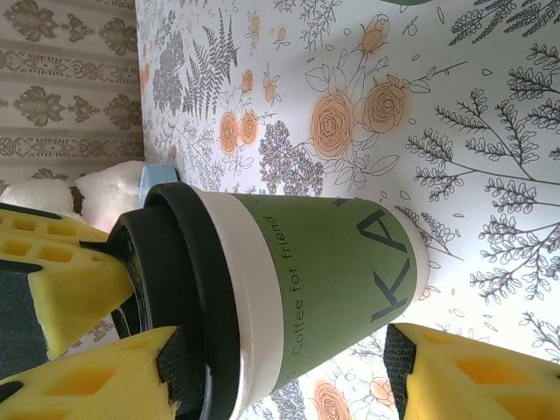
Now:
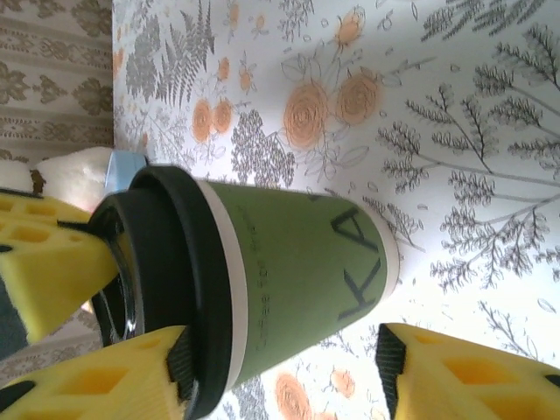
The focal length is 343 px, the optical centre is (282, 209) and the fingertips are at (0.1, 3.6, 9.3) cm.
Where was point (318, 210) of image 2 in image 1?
[343, 214]
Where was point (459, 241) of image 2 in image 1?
[500, 251]
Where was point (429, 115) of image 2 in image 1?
[461, 122]
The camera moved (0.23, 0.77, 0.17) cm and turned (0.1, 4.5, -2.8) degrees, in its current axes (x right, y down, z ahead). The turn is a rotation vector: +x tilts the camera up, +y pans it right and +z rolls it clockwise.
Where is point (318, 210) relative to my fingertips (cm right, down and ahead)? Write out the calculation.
Same point in image 1: (343, 214)
Lens distortion: small
Without the rotation = (343, 214) rotated by (-0.1, -4.5, 2.8) degrees = (315, 217)
Disparity in y = 217 - 210 = 7 px, too small to triangulate
Depth by eye ≈ 13.7 cm
Right of the camera = (x - centre x) × depth / focal length = (318 - 282) × 13.7 / 343 = 1.4 cm
Down from the camera = (y - centre y) × depth / focal length = (210 - 209) × 13.7 / 343 = 0.0 cm
Offset = (right, down, depth) - fingertips = (1.4, 0.0, 13.7) - (0.1, 3.6, 9.3) = (1.3, -3.6, 4.4) cm
Is that point where the fingertips would close? no
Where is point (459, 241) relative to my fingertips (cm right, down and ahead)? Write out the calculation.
Same point in image 1: (500, 251)
Lens distortion: small
Without the rotation = (500, 251) rotated by (-0.1, -4.5, 2.8) degrees = (462, 259)
Disparity in y = 259 - 241 = 18 px
Pixels from centre = 259 - 209 = 50 px
Depth = (focal length × move down - pixels from centre × move ahead) / disparity = (343 × 0.77 - 50 × 0.17) / 18 = (264.11 - 8.5) / 18 = 255.61 / 18 = 14.2 cm
Right of the camera = (x - centre x) × depth / focal length = (459 - 282) × 14.2 / 343 = 7.3 cm
Down from the camera = (y - centre y) × depth / focal length = (241 - 209) × 14.2 / 343 = 1.3 cm
Offset = (right, down, depth) - fingertips = (7.3, 1.3, 14.2) - (0.1, 3.6, 9.3) = (7.2, -2.3, 4.9) cm
Is that point where the fingertips would close? no
